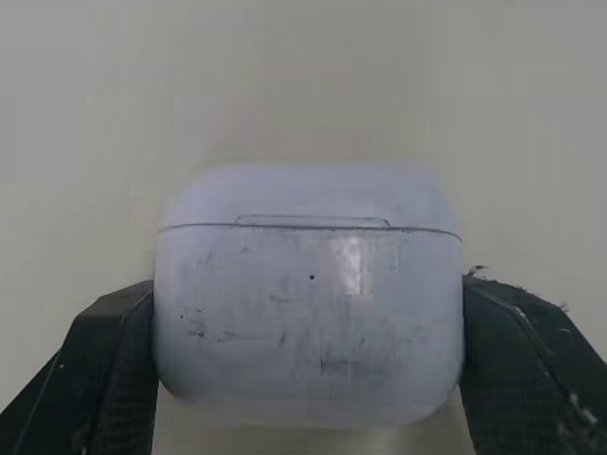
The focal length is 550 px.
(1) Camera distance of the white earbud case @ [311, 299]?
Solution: 7.9 centimetres
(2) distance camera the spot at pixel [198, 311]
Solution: 8.0 centimetres
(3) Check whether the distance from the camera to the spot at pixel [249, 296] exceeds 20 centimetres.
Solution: no
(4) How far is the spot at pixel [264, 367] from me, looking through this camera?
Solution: 7.9 centimetres
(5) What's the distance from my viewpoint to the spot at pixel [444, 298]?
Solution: 8.4 centimetres
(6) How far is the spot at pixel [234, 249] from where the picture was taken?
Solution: 8.1 centimetres
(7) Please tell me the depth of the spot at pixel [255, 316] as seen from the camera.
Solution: 7.9 centimetres
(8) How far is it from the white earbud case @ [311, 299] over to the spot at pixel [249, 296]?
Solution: 0.9 centimetres
